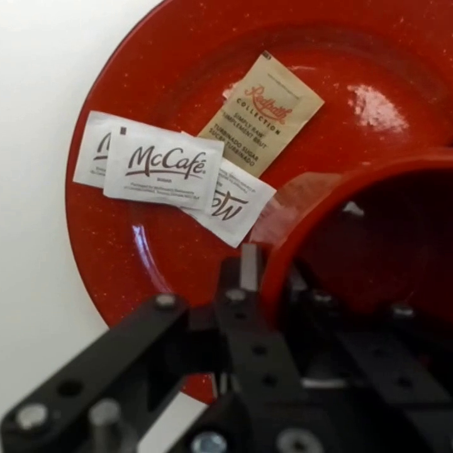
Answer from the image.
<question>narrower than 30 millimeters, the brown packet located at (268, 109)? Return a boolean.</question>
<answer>False</answer>
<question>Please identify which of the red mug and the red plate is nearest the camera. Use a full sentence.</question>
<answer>Out of the red mug and the red plate, closest to the camera is the red mug.</answer>
